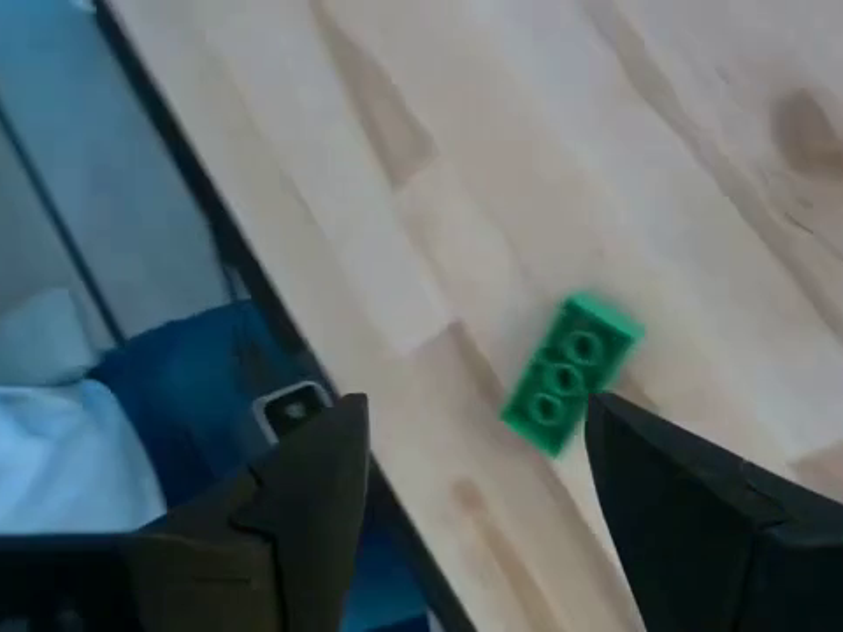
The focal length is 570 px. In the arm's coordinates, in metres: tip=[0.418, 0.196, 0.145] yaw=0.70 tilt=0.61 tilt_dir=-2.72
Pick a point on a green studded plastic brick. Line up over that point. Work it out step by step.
Green studded plastic brick: at (592, 336)
Going straight down, the gripper lands at: (659, 305)
Gap right in the picture ≈ -0.019 m
Gap up in the picture ≈ -0.012 m
Picture right, in the arm's axes = (cos(yaw), sin(yaw)) = (cos(0.70), sin(0.70)) = (0.765, 0.644)
Picture up, in the arm's axes = (-sin(yaw), cos(yaw)) = (-0.644, 0.765)
Move = gap right × picture right + gap up × picture up = -0.019 × (0.765, 0.644) + (-0.012) × (-0.644, 0.765) = (-0.007, -0.021) m
New position = tip + move = (0.418, 0.196) + (-0.007, -0.021) = (0.411, 0.175) m
Distance to move = √((-0.007)² + (-0.021)²) = 0.022 m
Lined up before moving (within 0.02 m)? 0.022 ≥ 0.02, so no
